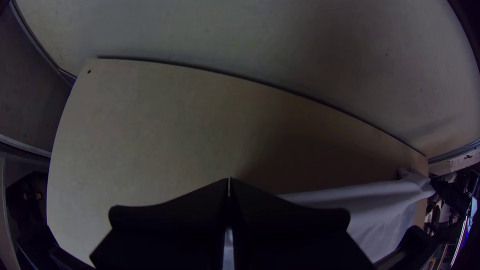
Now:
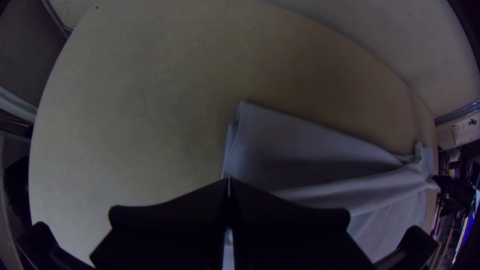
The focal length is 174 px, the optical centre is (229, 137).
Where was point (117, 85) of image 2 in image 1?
[126, 189]
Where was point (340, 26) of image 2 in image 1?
[347, 102]
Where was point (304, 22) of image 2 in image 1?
[310, 102]
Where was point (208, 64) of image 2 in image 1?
[208, 178]
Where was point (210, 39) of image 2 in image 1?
[211, 144]
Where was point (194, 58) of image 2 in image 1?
[196, 170]
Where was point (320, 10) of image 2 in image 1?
[330, 89]
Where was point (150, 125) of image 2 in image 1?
hidden
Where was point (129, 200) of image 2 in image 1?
out of view
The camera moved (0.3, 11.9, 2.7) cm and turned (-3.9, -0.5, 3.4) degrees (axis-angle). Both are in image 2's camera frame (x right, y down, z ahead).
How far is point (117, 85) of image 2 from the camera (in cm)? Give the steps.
Same point in image 1: (126, 189)
Lens distortion: too large to triangulate
Depth ≈ 15.8 cm
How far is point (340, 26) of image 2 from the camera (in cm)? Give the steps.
Same point in image 1: (347, 102)
Lens distortion: too large to triangulate
Depth ≈ 23.0 cm
